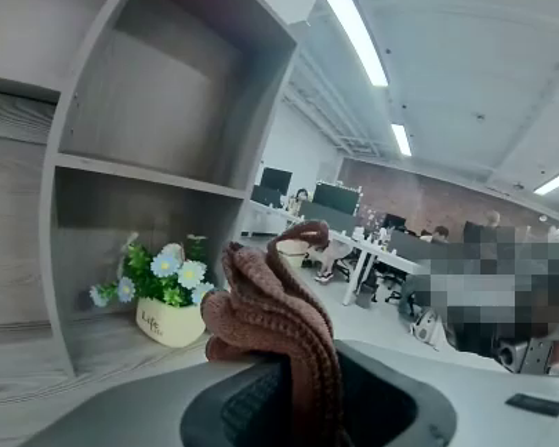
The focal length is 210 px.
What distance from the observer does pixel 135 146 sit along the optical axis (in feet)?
1.001

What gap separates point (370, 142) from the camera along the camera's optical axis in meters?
4.136

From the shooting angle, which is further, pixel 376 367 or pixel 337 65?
pixel 337 65

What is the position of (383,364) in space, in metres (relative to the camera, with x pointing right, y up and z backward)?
(0.037, -0.054, -0.062)

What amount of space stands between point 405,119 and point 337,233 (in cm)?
246.6

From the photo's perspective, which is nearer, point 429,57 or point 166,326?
point 166,326

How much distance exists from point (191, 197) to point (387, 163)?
202.63 inches

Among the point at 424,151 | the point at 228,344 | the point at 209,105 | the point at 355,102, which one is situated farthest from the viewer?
the point at 424,151

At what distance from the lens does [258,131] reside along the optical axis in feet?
1.089

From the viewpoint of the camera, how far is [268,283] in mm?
96

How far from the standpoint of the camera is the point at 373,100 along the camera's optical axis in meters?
2.845

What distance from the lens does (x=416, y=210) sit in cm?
410.6

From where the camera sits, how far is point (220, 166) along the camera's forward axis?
1.289 feet

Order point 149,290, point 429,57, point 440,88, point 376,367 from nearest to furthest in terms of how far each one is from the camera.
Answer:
point 376,367
point 149,290
point 429,57
point 440,88

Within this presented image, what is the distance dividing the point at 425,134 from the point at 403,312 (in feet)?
10.306

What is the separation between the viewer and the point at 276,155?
3.780m

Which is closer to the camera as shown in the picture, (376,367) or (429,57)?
(376,367)

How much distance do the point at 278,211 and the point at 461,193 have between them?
13.516 ft

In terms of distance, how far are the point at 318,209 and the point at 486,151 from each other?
324.2cm

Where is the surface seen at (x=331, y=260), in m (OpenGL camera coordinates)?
(0.754, -0.534, -2.919)

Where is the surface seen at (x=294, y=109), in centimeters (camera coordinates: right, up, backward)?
(23.7, 218.6, -374.7)

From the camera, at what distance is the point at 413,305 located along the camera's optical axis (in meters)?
2.350
